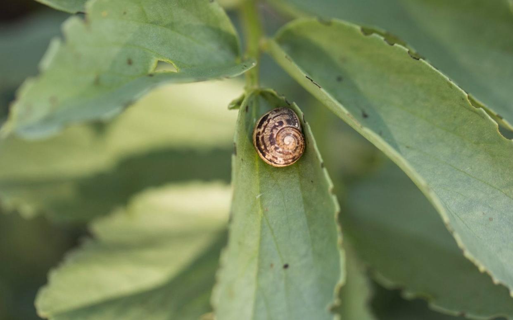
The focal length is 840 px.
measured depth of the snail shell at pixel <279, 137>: 23 cm.
